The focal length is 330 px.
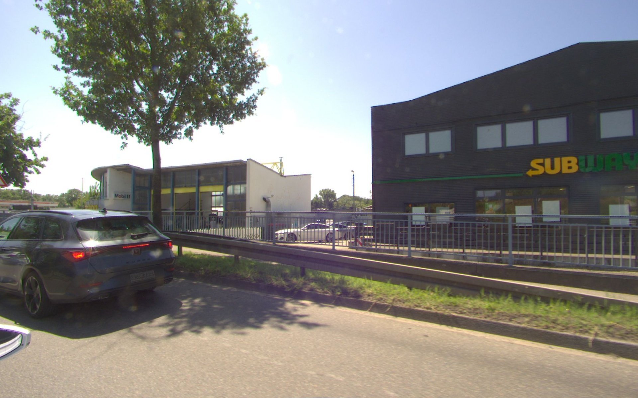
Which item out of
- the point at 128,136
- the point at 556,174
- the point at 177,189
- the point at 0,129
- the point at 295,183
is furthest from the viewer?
the point at 295,183

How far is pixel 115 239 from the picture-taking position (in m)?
4.87

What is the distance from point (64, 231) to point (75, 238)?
0.26 metres

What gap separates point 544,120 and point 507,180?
2.82 m

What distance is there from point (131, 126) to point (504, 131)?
48.8 ft

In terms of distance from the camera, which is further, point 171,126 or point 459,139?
point 459,139

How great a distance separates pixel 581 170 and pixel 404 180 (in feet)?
23.2

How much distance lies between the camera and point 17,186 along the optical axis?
53.4 feet

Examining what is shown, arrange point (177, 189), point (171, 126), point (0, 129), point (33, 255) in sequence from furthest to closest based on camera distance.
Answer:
1. point (177, 189)
2. point (0, 129)
3. point (171, 126)
4. point (33, 255)

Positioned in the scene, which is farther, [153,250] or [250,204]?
[250,204]

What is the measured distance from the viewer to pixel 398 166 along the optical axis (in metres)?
16.6

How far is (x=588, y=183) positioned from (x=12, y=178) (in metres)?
25.5

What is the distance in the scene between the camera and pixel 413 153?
1643 centimetres

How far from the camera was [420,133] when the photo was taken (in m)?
16.3

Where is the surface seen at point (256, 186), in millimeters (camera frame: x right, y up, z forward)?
(-5197, 1492, 26917)

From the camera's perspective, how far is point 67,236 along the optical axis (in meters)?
4.38

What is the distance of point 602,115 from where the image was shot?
1314 cm

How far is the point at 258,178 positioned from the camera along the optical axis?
27170mm

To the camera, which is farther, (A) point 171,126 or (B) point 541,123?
(B) point 541,123

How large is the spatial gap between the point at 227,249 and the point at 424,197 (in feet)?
38.0

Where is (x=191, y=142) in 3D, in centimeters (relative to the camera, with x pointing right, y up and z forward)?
(-405, 192, 1036)

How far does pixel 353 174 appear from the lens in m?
58.6

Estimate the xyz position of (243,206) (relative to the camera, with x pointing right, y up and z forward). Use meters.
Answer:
(-6.17, -0.10, 26.62)
